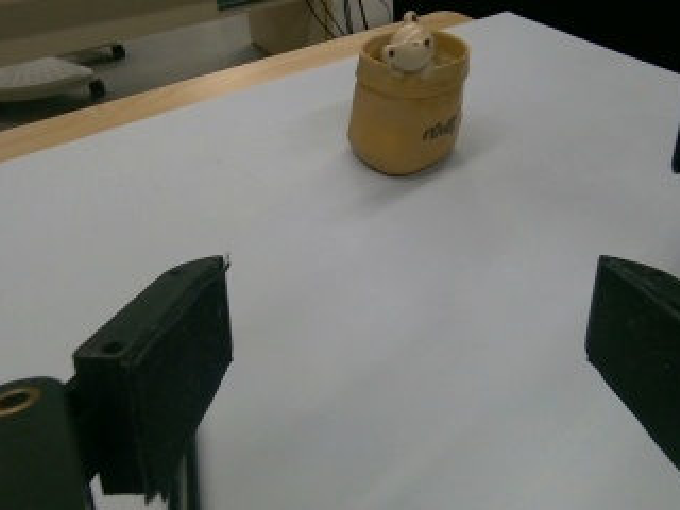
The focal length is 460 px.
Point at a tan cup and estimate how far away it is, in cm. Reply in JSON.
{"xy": [406, 105], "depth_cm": 29.9}
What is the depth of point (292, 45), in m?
1.781
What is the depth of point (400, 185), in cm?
33.0
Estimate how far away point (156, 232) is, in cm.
29.2
